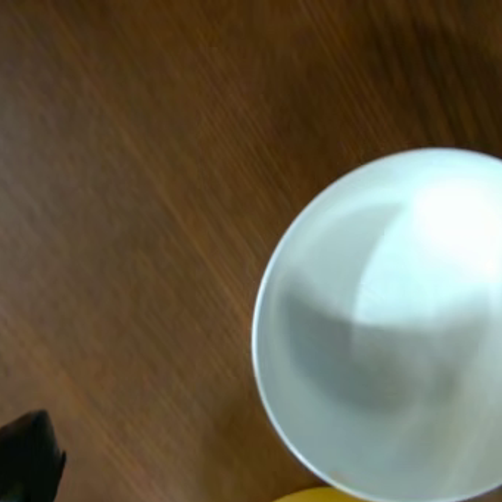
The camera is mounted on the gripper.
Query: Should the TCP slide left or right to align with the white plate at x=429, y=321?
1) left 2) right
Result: 2) right
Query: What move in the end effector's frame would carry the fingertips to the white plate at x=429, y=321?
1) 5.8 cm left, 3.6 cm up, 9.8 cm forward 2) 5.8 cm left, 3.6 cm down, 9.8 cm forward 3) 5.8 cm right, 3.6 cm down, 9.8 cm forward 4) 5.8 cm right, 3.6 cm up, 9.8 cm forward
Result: 3) 5.8 cm right, 3.6 cm down, 9.8 cm forward
